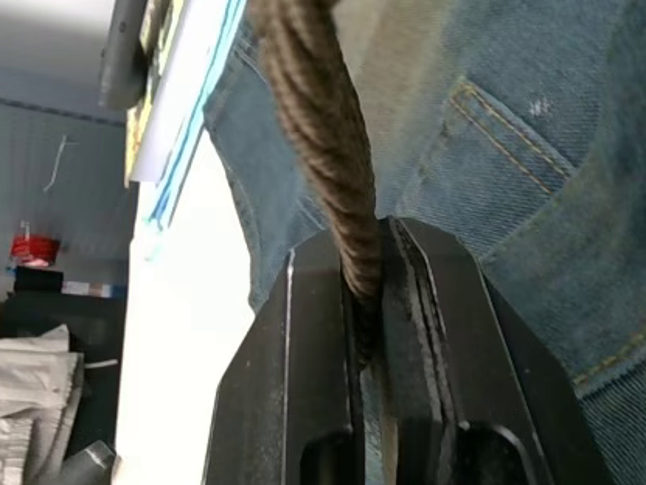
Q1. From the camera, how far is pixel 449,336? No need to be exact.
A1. Looks like 7 centimeters.

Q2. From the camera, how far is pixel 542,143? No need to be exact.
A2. Looks like 14 centimeters.

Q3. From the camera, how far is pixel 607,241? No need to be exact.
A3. Looks like 11 centimeters.

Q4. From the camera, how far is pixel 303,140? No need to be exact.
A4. Looks like 6 centimeters.

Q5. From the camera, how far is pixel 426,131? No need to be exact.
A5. Looks like 18 centimeters.

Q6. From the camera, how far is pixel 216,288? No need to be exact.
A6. Looks like 40 centimeters.

